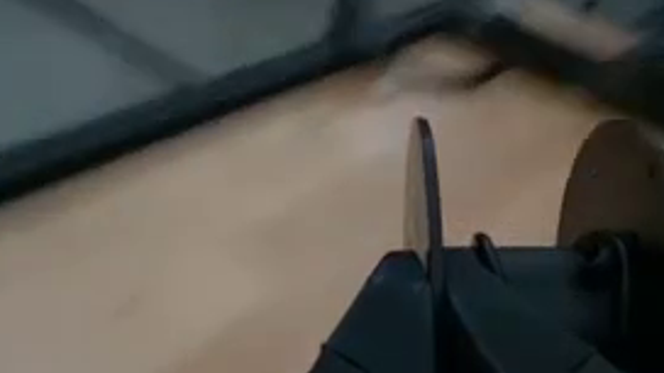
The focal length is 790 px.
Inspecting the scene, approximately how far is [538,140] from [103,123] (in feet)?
0.995

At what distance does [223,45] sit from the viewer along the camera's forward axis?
246.8 centimetres

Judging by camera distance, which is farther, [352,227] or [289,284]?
[352,227]

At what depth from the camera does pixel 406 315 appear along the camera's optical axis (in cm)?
8.5

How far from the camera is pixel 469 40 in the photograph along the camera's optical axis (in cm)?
68.1

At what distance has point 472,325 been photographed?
8.3 centimetres

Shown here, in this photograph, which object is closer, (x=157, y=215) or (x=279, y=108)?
(x=157, y=215)

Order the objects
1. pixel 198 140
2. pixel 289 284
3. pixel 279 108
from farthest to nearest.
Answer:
pixel 279 108 → pixel 198 140 → pixel 289 284

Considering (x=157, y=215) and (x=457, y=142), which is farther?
(x=457, y=142)

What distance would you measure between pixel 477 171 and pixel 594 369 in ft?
1.485

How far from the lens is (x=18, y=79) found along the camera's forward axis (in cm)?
208.3

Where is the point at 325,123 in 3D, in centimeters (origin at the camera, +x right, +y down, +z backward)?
(-0.3, -4.3, -53.2)

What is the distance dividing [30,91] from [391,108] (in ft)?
5.584

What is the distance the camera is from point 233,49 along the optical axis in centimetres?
246.6

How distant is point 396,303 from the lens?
8.8 centimetres

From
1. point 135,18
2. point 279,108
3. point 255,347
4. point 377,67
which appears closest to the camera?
point 255,347

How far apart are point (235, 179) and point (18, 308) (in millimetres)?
147

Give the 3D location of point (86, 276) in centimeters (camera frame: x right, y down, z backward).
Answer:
(-11.3, 4.1, -37.3)

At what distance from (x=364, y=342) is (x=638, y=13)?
3566 mm

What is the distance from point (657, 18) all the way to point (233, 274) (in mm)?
3293

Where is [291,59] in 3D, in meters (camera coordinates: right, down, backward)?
(-0.028, -0.092, -0.567)

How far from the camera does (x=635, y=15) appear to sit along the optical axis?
10.743 ft

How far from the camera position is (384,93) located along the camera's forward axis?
583 millimetres
